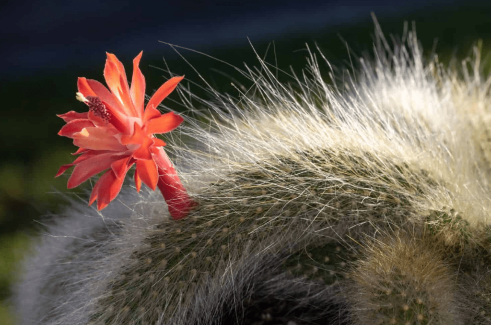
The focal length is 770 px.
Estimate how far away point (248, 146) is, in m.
0.28
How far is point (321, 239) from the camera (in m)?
0.27
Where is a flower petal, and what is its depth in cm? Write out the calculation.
Pixel: (138, 86)
Opposite edges: (137, 55), (139, 117)
Size in pixels = √((139 - 137)² + (117 - 55)²) = 62 px
Physical size ≈ 1.9 cm
Distance from the camera = focal length × physical size / size in pixels = 770 × 1.9 / 62 = 23.6 cm
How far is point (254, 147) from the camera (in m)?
0.28
